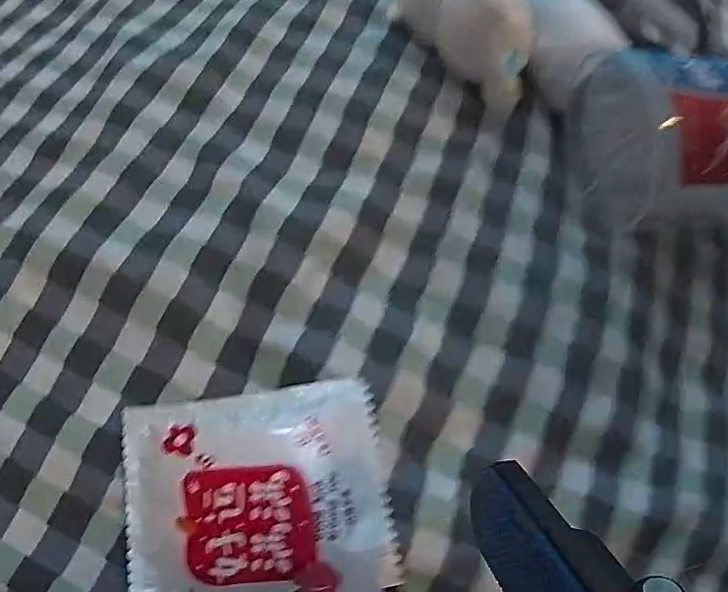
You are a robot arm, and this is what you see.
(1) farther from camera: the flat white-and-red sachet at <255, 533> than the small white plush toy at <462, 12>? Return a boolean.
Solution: False
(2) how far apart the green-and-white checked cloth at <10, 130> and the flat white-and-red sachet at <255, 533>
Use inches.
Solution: 6.3 in.
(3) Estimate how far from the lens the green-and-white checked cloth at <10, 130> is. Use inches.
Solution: 7.2 in.
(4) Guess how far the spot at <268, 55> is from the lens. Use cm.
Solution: 21.5 cm.
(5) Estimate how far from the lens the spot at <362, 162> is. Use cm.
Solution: 19.3 cm.
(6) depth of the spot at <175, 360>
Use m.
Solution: 0.151 m.
